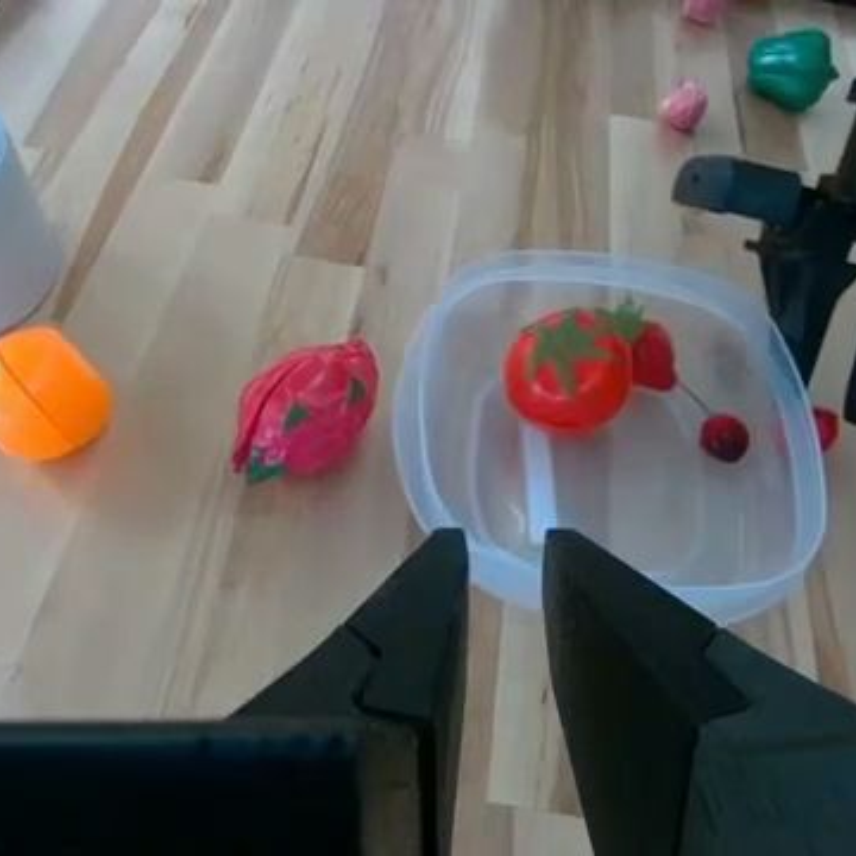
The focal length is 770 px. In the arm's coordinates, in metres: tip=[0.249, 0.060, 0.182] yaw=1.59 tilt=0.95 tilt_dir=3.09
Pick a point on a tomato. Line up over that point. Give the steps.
Tomato: pixel (571, 353)
Spot straight below the gripper: (424, 804)
Error right in the picture ≈ 0.056 m
Error up in the picture ≈ 0.169 m
Picture right, in the arm's axes = (cos(yaw), sin(yaw)) = (cos(1.59), sin(1.59)) = (-0.019, 1.000)
Picture up, in the arm's axes = (-sin(yaw), cos(yaw)) = (-1.000, -0.019)
Move = error right * picture right + error up * picture up = 0.056 * (-0.019, 1.000) + 0.169 * (-1.000, -0.019) = (-0.170, 0.053) m
New position = tip + move = (0.249, 0.060) + (-0.170, 0.053) = (0.079, 0.113) m
Distance to move = sqrt((-0.170)^2 + 0.053^2) = 0.178 m
Lined up already (within 0.02 m)? 0.178 >= 0.02, so no
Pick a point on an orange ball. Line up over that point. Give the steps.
Orange ball: pixel (32, 388)
Spot straight below the gripper: (424, 804)
Error right in the picture ≈ -0.154 m
Error up in the picture ≈ 0.132 m
Picture right, in the arm's axes = (cos(yaw), sin(yaw)) = (cos(1.59), sin(1.59)) = (-0.019, 1.000)
Picture up, in the arm's axes = (-sin(yaw), cos(yaw)) = (-1.000, -0.019)
Move = error right * picture right + error up * picture up = -0.154 * (-0.019, 1.000) + 0.132 * (-1.000, -0.019) = (-0.129, -0.157) m
New position = tip + move = (0.249, 0.060) + (-0.129, -0.157) = (0.120, -0.097) m
Distance to move = sqrt((-0.129)^2 + (-0.157)^2) = 0.203 m
Lined up already (within 0.02 m)? 0.203 >= 0.02, so no
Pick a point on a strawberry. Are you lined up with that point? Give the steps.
Strawberry: pixel (657, 376)
Spot straight below the gripper: (424, 804)
Error right in the picture ≈ 0.100 m
Error up in the picture ≈ 0.175 m
Picture right, in the arm's axes = (cos(yaw), sin(yaw)) = (cos(1.59), sin(1.59)) = (-0.019, 1.000)
Picture up, in the arm's axes = (-sin(yaw), cos(yaw)) = (-1.000, -0.019)
Move = error right * picture right + error up * picture up = 0.100 * (-0.019, 1.000) + 0.175 * (-1.000, -0.019) = (-0.177, 0.097) m
New position = tip + move = (0.249, 0.060) + (-0.177, 0.097) = (0.072, 0.157) m
Distance to move = sqrt((-0.177)^2 + 0.097^2) = 0.202 m
Lined up (within 0.02 m)? 0.202 >= 0.02, so no
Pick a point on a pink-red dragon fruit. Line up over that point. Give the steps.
Pink-red dragon fruit: pixel (307, 400)
Spot straight below the gripper: (424, 804)
Error right in the picture ≈ -0.051 m
Error up in the picture ≈ 0.136 m
Picture right, in the arm's axes = (cos(yaw), sin(yaw)) = (cos(1.59), sin(1.59)) = (-0.019, 1.000)
Picture up, in the arm's axes = (-sin(yaw), cos(yaw)) = (-1.000, -0.019)
Move = error right * picture right + error up * picture up = -0.051 * (-0.019, 1.000) + 0.136 * (-1.000, -0.019) = (-0.135, -0.054) m
New position = tip + move = (0.249, 0.060) + (-0.135, -0.054) = (0.114, 0.006) m
Distance to move = sqrt((-0.135)^2 + (-0.054)^2) = 0.145 m
Lined up already (within 0.02 m)? 0.145 >= 0.02, so no
